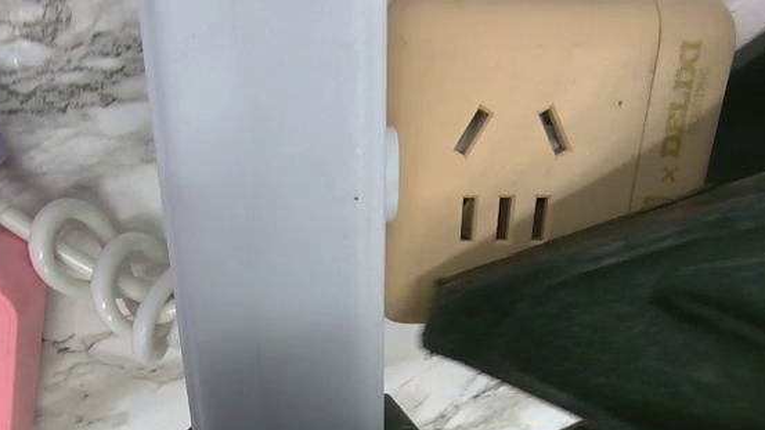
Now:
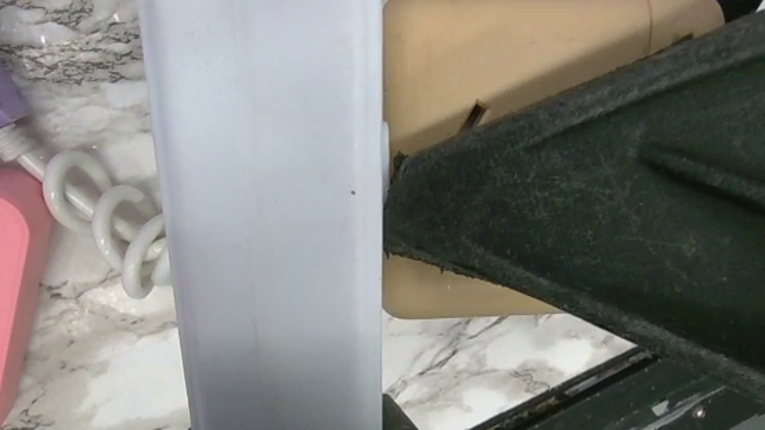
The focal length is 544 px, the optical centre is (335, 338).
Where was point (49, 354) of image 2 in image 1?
[62, 410]
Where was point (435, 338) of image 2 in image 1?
hidden
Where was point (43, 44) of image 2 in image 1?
[15, 68]
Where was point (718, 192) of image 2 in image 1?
moved
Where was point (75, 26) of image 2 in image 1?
[51, 42]
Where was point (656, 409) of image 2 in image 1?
hidden
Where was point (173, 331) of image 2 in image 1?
hidden
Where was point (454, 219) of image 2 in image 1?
moved
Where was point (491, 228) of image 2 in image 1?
moved
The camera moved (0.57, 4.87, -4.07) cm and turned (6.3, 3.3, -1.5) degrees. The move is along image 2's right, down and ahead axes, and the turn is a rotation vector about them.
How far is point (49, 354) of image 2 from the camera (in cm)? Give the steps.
In image 1: (62, 410)
Lens distortion: small
Corrected for the turn = (62, 410) rotated by (-6.3, -3.3, 1.5) degrees = (13, 467)
Parallax in y = 467 - 354 = 113 px
Pixels from centre = 467 - 338 = 129 px
Depth = (focal length * move down - pixels from centre * move ahead) / parallax = (544 * 4.87 - 129 * (-4.07)) / 113 = (2649.28 - (-525.03)) / 113 = 3174.31 / 113 = 28.1 cm
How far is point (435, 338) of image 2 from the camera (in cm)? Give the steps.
In image 1: hidden, so can't triangulate
Depth by eye: about 35.2 cm
